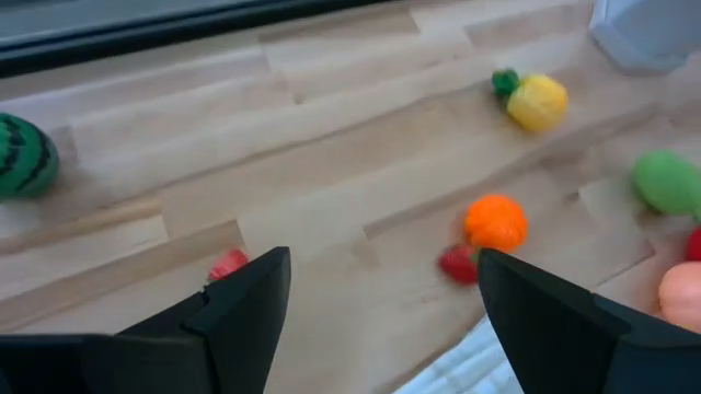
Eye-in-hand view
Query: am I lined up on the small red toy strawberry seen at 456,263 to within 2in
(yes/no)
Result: No
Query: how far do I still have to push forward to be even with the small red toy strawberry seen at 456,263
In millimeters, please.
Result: Approximately 162mm
